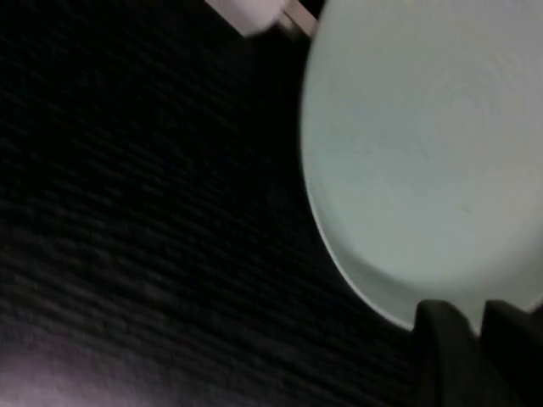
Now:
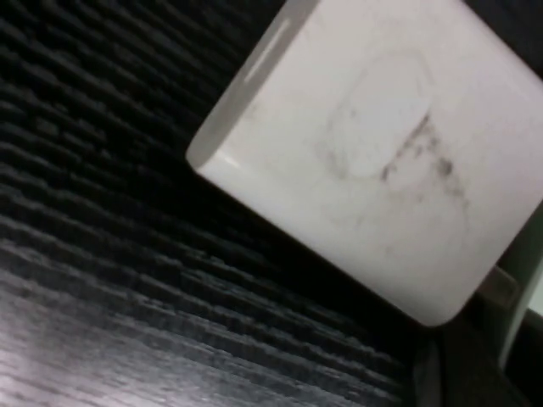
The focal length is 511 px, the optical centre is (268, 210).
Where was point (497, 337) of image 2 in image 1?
on the gripper
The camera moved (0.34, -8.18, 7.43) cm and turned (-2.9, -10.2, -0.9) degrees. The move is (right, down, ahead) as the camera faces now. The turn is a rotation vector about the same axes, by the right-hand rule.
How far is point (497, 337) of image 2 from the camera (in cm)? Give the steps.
Match in image 1: it moves with the camera, so can't triangulate
Estimated depth ≈ 10.2 cm
